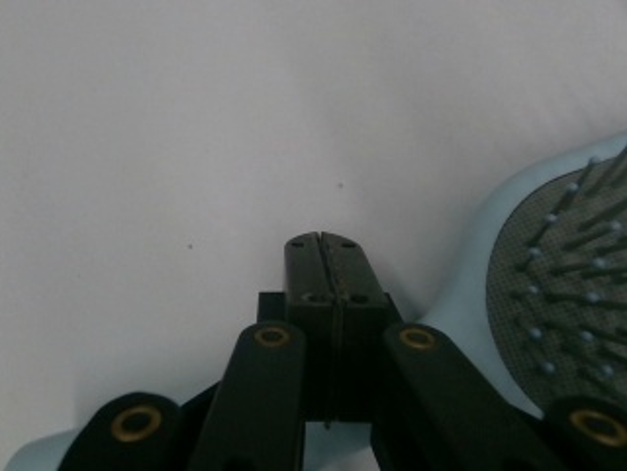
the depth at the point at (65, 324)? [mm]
116 millimetres

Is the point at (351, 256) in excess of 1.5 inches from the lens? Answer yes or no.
yes

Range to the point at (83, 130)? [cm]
12.9 centimetres

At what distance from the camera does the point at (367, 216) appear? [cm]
12.4 centimetres

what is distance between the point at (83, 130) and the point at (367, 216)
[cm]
9.2 centimetres

